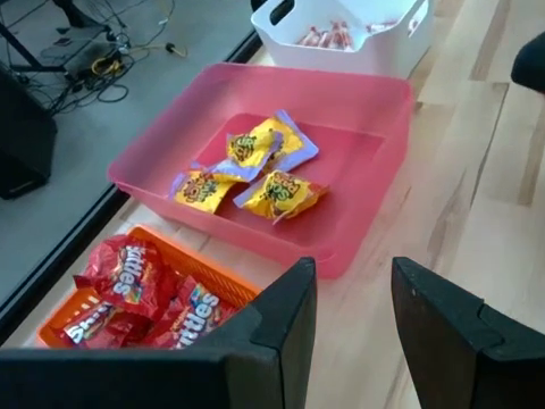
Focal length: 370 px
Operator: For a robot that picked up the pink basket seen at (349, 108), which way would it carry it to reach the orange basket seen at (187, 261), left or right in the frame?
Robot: Left.
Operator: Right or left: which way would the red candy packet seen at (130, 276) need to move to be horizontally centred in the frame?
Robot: Right.
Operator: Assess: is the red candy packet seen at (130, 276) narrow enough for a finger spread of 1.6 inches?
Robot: No.
